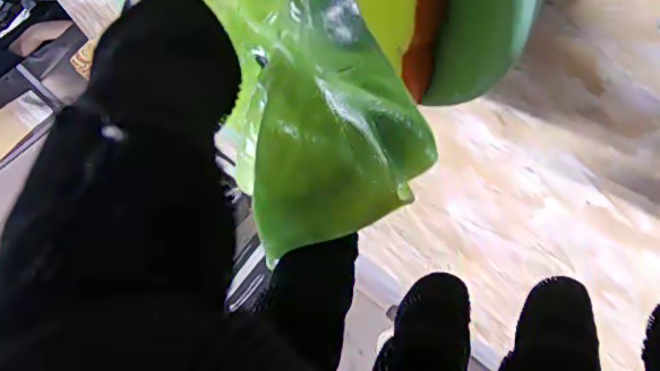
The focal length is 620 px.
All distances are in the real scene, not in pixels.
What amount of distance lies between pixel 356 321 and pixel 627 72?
42.1 cm

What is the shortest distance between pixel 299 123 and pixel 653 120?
9.4 centimetres

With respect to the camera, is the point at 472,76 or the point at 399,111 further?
the point at 472,76

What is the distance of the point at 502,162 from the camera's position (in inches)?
9.19

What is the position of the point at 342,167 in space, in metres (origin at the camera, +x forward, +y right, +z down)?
(0.132, 0.003, -0.004)

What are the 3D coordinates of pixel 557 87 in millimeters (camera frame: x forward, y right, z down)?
(176, 67, -29)

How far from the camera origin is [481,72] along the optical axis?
15.7 centimetres

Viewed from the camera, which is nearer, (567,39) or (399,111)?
(399,111)

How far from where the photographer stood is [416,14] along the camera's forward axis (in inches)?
6.26

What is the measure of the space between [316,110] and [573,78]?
0.266 ft

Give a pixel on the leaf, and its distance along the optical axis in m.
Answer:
(313, 71), 0.128 m

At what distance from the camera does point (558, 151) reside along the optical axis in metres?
0.200

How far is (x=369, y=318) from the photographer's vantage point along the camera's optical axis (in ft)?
1.769

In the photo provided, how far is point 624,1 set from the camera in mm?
135

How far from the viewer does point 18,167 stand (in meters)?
0.806

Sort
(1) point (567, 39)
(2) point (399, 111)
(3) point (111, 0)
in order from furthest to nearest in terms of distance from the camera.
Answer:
(3) point (111, 0)
(1) point (567, 39)
(2) point (399, 111)

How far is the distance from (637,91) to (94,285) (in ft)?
0.458

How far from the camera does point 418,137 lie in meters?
0.128
